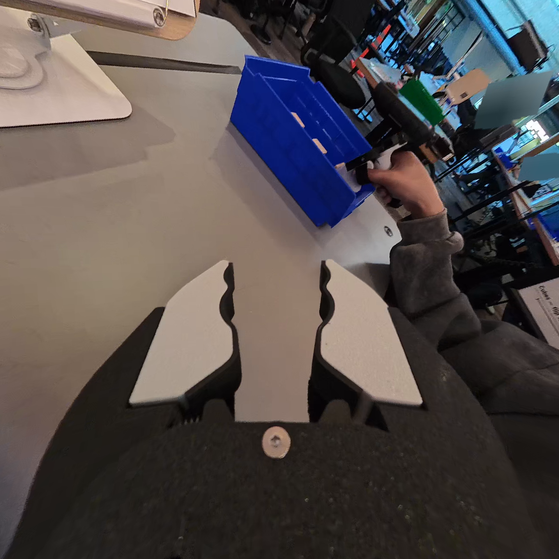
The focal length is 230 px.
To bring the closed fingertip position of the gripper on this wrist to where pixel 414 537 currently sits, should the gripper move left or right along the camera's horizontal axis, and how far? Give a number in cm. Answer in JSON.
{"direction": "right", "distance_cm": 2.3}

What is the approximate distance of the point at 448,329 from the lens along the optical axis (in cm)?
45.6

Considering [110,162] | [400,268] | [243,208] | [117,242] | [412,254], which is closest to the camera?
[117,242]

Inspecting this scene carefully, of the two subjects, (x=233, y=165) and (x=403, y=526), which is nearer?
(x=403, y=526)

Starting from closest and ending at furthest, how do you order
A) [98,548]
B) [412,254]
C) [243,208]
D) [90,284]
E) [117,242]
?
1. [98,548]
2. [90,284]
3. [117,242]
4. [243,208]
5. [412,254]

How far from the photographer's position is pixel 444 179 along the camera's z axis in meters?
4.666

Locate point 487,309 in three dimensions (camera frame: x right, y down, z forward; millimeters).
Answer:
(2581, 377, 2906)

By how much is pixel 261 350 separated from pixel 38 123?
35.0cm

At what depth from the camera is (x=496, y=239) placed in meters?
3.114

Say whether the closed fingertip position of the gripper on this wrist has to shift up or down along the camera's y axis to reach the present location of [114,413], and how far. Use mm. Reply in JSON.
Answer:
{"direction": "down", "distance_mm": 42}

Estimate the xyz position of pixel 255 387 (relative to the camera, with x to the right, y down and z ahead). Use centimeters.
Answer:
(-2.7, 12.3, 26.7)

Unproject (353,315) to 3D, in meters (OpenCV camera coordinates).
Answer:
(0.028, 0.013, 0.087)

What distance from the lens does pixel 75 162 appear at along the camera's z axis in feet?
0.852

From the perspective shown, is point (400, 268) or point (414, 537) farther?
point (400, 268)

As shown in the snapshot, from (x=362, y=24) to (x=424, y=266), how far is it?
7.909ft

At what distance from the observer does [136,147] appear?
30.9 centimetres

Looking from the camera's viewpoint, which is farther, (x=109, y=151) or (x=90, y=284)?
(x=109, y=151)

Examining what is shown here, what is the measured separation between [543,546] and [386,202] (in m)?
0.479

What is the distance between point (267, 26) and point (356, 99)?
190.1cm

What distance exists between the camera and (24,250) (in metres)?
0.206

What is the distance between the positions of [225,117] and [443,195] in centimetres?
476.2

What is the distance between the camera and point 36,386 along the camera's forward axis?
0.581 ft

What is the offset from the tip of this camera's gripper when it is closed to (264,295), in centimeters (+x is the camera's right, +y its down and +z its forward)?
(-2.0, 3.2, 18.1)

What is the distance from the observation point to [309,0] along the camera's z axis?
2.637 m

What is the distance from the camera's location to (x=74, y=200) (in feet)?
0.800

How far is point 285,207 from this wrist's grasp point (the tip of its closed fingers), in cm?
31.2

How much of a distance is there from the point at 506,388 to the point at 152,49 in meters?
0.798
